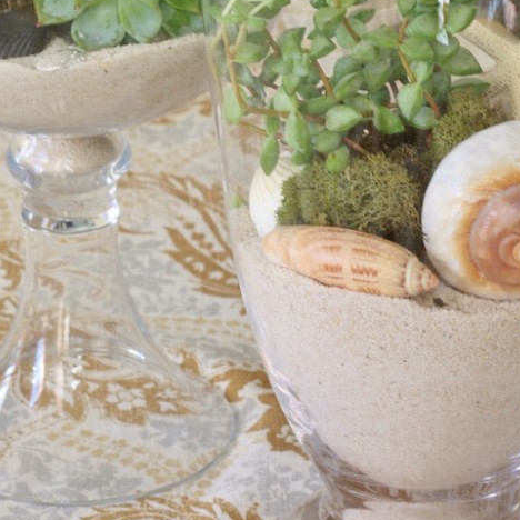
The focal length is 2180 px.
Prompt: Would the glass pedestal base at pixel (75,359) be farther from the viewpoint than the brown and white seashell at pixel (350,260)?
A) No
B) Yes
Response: B

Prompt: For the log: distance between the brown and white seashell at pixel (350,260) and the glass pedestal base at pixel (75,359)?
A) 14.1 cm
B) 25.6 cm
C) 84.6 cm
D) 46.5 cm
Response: B

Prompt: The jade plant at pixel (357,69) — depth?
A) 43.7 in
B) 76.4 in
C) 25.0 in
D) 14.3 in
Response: C

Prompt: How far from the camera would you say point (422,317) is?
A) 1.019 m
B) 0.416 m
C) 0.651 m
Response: C

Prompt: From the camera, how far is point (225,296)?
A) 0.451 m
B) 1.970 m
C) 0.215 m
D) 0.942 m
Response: D

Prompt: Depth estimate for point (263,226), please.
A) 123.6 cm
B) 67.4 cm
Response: B

